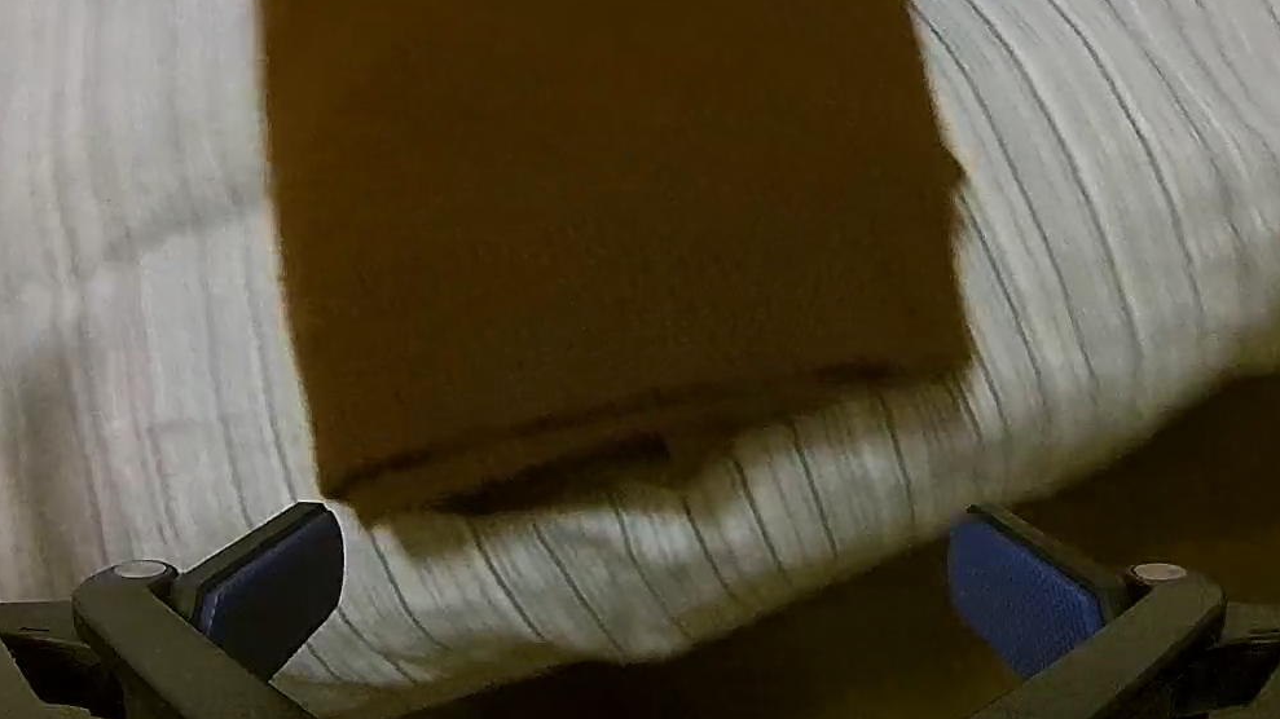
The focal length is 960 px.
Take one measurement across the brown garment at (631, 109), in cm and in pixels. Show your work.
Actual span ≈ 21.6 cm
Edge pixels: (278, 216), (910, 26)
Span in pixels = √((910 − 278)² + (216 − 26)²) = 660 px
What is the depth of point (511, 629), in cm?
30.4
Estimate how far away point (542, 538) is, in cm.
29.4
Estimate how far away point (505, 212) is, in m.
0.286
